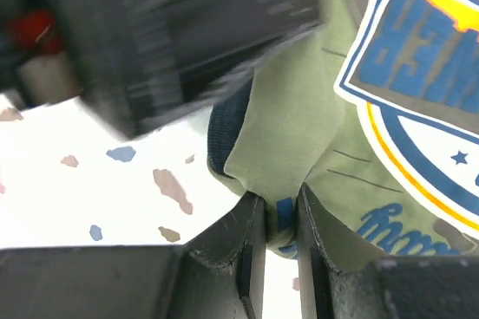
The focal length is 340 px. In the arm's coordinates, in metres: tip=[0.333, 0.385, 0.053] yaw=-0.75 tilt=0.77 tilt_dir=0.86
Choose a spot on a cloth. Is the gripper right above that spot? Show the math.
Cloth: pixel (410, 111)
Where the gripper would land: (281, 190)
Offset right in the image ≈ 0.063 m
Offset up in the image ≈ 0.035 m
Image right, in the arm's axes = (cos(yaw), sin(yaw)) = (cos(-0.75), sin(-0.75)) = (0.732, -0.682)
Image up, in the arm's axes = (-sin(yaw), cos(yaw)) = (0.682, 0.732)
Move = offset right × image right + offset up × image up = 0.063 × (0.732, -0.682) + 0.035 × (0.682, 0.732) = (0.070, -0.017) m
New position = tip + move = (0.333, 0.385) + (0.070, -0.017) = (0.403, 0.368) m
Length of the move = √(0.070² + (-0.017)²) = 0.072 m
Lined up (within 0.02 m)? 0.072 ≥ 0.02, so no
